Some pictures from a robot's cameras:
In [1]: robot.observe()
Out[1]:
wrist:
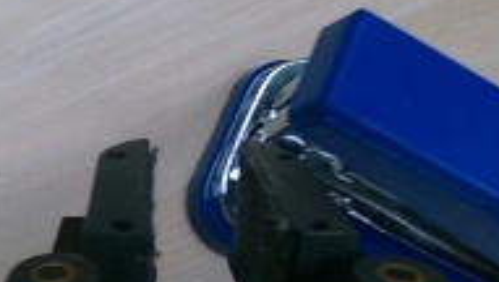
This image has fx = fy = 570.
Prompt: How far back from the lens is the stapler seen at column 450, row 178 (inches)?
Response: 4.8

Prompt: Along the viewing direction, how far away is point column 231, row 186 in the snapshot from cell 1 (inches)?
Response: 6.0

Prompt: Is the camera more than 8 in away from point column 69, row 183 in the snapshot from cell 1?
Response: no

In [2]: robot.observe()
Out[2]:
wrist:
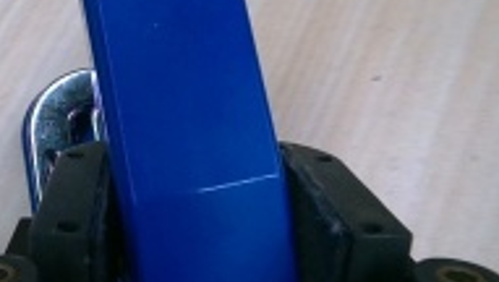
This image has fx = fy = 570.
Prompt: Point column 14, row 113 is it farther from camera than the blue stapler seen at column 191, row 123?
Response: yes

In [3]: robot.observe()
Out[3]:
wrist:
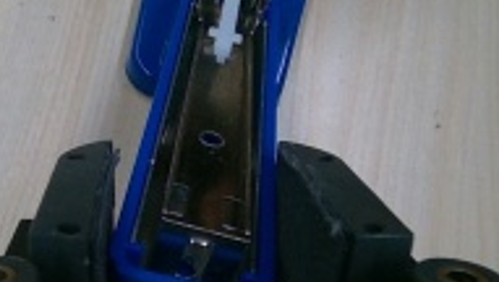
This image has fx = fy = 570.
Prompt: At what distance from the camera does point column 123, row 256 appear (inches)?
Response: 3.3

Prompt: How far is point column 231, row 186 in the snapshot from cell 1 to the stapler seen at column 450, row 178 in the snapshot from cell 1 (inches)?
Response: 2.2

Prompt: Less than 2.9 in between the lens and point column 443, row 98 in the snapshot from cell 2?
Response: no

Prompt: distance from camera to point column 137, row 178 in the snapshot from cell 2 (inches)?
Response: 3.2

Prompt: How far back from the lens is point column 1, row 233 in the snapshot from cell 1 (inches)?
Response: 5.4

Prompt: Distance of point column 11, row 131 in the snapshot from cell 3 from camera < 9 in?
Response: yes

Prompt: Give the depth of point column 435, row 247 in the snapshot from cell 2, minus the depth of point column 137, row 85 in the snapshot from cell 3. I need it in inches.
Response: -1.2

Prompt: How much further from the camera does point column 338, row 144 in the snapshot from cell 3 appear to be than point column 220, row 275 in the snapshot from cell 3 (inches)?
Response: 4.1

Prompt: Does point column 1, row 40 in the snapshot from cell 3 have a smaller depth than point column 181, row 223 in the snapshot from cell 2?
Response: no

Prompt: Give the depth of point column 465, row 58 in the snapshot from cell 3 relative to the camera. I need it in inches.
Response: 8.4

